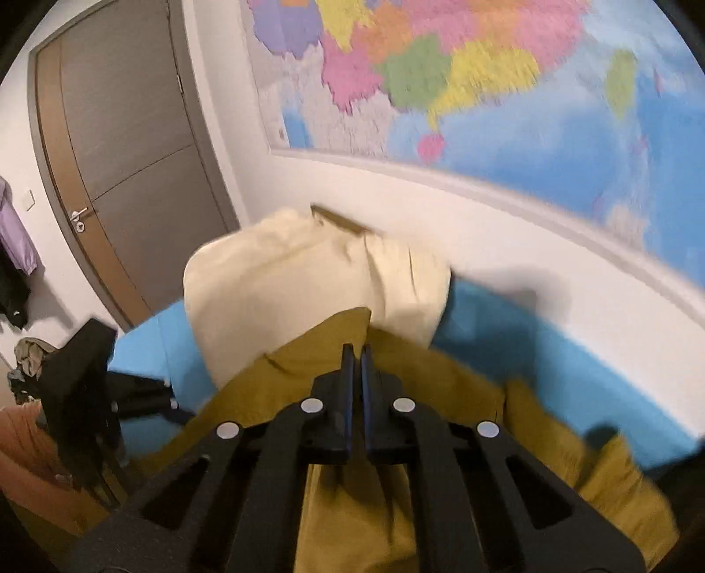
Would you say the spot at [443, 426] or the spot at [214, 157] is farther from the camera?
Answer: That would be the spot at [214, 157].
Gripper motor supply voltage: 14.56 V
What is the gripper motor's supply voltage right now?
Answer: The gripper motor's supply voltage is 14.56 V.
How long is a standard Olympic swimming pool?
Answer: An Olympic swimming pool is 50 metres long.
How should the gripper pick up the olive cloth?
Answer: Pinch a raised fold and lift slowly.
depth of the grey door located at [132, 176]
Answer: 34.8in, roughly.
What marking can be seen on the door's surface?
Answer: A thin dark line runs across its panel.
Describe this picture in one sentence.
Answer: A black gripper is held over a rumpled olive cloth on a blue surface, with a cream cloth item behind it, a colourful map on the white wall and a door at the left.
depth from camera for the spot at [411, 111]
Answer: 7.8in from the camera.
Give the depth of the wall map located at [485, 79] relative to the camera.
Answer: Its depth is about 4.9in.
